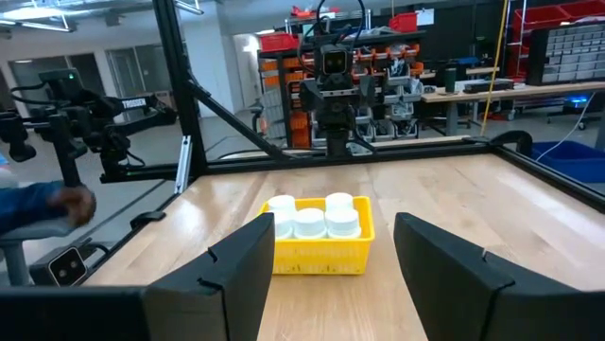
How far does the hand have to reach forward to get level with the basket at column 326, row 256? Around 193 mm.
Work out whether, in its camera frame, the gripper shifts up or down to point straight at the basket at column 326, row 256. Down.
